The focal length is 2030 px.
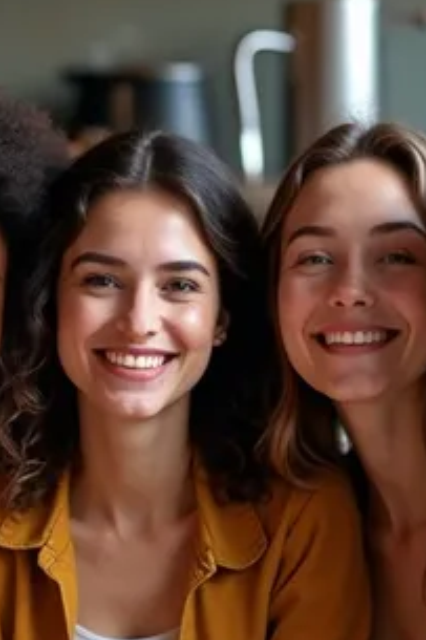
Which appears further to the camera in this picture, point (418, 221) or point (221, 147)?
point (221, 147)

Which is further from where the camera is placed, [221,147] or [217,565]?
[221,147]

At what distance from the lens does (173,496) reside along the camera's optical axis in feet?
6.58

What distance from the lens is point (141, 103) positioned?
13.0 feet

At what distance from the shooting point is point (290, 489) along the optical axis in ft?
6.47

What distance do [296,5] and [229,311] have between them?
75.6 inches

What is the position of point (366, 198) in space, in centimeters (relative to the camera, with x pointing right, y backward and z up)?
(15, -197, 12)

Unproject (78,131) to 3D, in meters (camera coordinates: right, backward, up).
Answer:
(-0.27, -4.09, 0.38)

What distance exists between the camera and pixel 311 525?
194cm

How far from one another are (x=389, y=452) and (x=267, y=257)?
23 cm

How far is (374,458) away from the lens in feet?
6.60

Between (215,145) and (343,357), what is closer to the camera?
(343,357)

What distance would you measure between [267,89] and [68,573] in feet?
7.96

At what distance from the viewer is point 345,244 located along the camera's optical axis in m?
1.96

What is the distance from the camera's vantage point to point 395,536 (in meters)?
2.02

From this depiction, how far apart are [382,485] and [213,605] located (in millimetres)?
231

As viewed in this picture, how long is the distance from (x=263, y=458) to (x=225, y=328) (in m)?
0.14

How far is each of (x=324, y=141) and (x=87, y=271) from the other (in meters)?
0.27

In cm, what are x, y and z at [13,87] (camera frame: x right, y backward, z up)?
(-42, -424, 49)

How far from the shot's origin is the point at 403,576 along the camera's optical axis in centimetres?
199

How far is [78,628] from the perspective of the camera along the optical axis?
1905 mm
